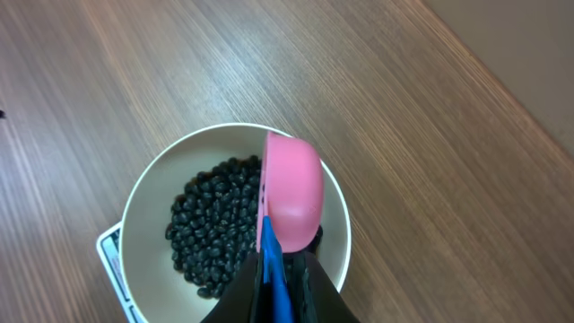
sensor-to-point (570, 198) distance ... 0.299 m
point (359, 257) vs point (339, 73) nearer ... Point (359, 257)
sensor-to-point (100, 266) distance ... 0.307 m
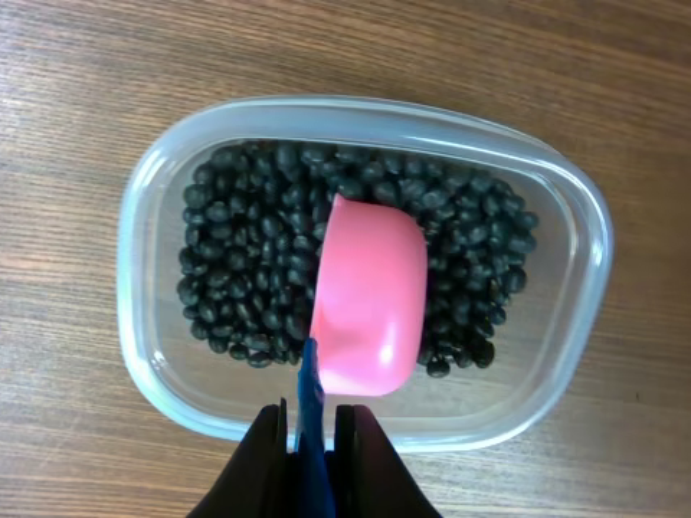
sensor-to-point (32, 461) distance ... 0.243 m
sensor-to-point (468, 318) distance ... 0.202 m
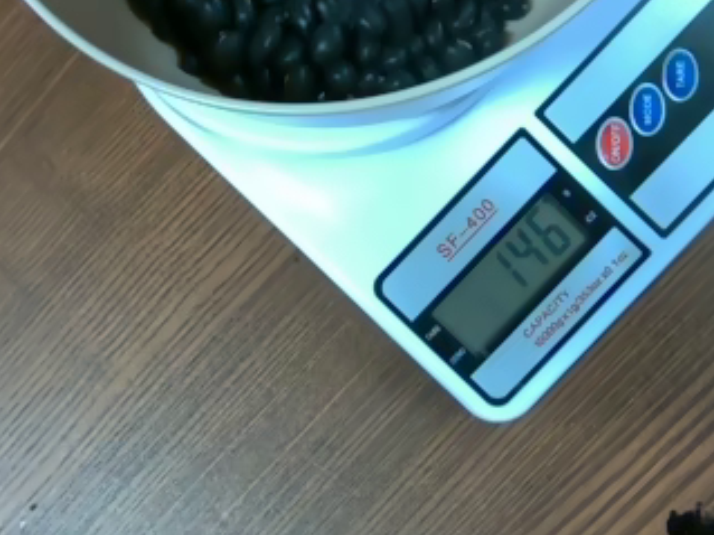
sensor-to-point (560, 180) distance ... 0.223 m
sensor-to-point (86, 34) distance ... 0.162 m
